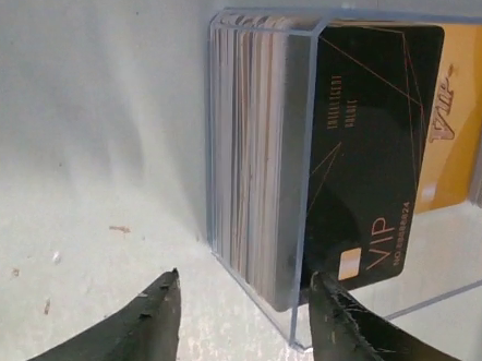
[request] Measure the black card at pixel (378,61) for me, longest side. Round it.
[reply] Approx. 8 cm.
